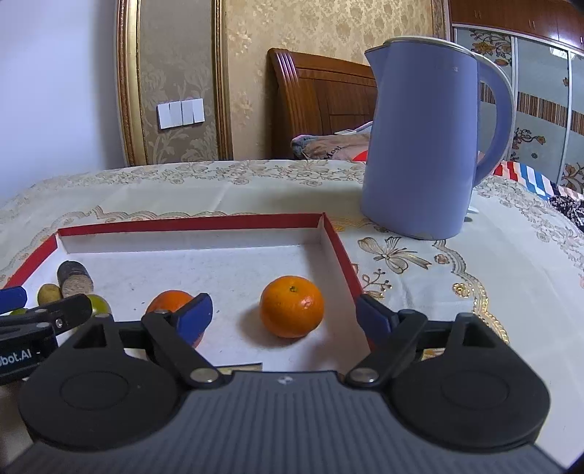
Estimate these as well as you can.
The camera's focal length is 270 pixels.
### Tell me the distance between the camera and the point at (195,127). [mm] No need to be exact.
925 mm

### Compute the depth of the point at (354,215) in camera coordinates. [mm] No need to be exact.
342 mm

### what depth is the point at (172,231) at
[mm] No need to be exact.
262 mm

### Give me the range from the camera to the point at (98,148). [mm] No need to be exact.
781 mm

